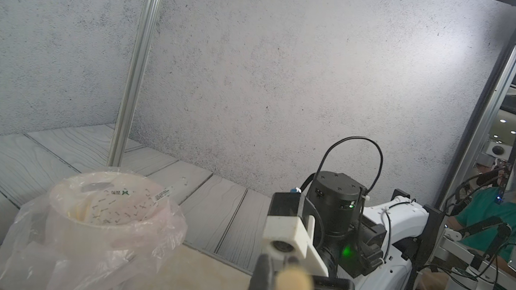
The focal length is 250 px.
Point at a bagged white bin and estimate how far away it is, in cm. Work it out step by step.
Position in the image: (91, 240)
Edges: (30, 201), (139, 288)
Size in pixels = √((139 - 30)² + (288 - 201)²) = 139 px
Actual size ≈ 21.6 cm
Distance = focal length × actual size / size in pixels = 250 × 21.6 / 139 = 38.8 cm
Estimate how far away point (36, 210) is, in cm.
38.3
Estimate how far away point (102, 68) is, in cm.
70.9
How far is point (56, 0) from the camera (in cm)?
53.7
